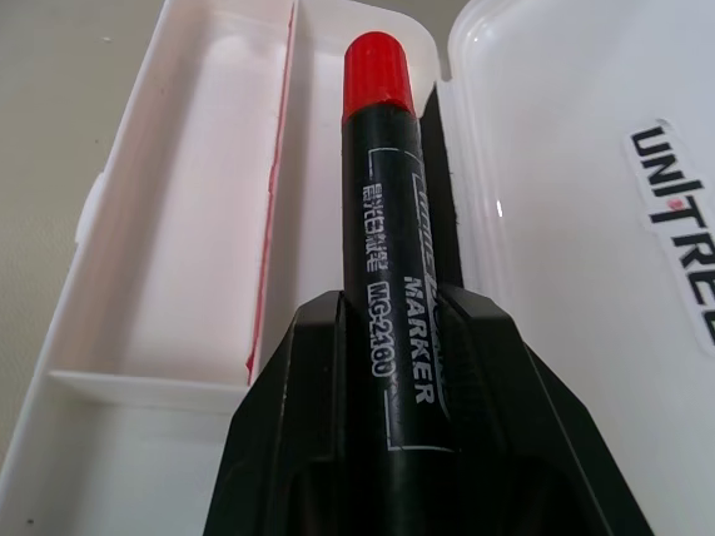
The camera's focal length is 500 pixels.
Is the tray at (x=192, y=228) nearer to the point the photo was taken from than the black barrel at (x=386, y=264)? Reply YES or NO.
NO
